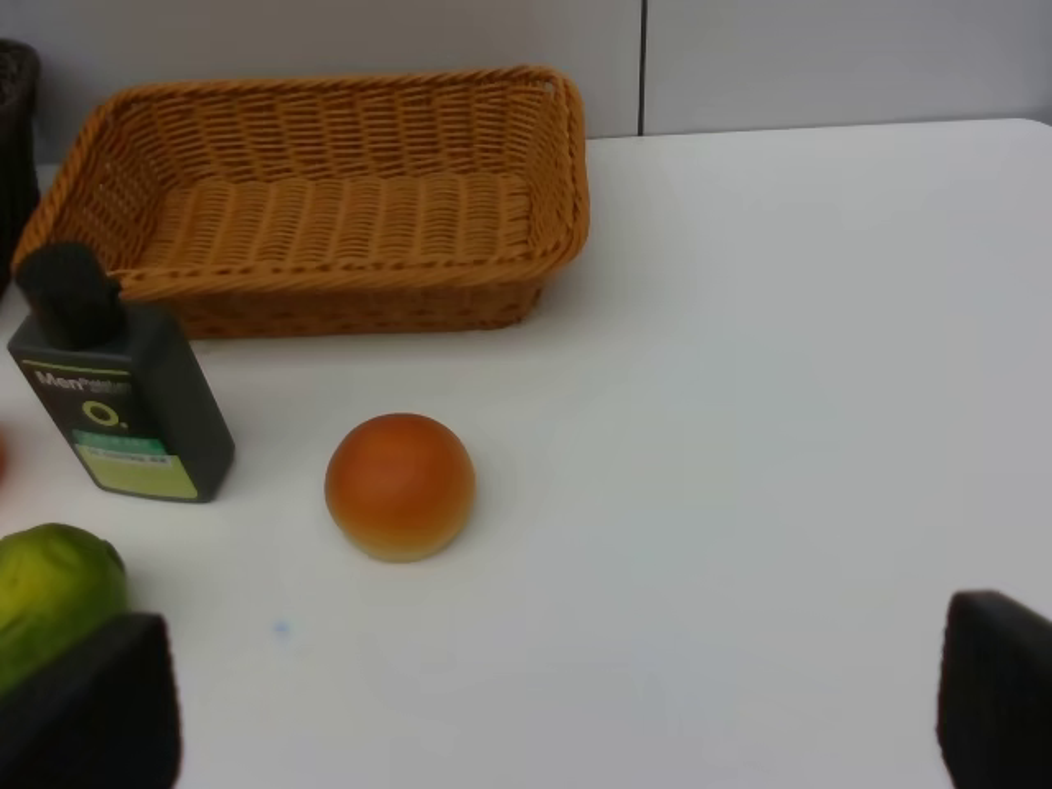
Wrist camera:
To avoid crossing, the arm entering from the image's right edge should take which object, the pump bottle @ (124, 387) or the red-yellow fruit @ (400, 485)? the red-yellow fruit
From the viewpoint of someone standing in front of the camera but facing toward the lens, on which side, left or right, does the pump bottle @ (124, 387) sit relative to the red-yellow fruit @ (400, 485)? right
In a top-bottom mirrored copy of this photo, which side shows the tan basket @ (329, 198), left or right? left
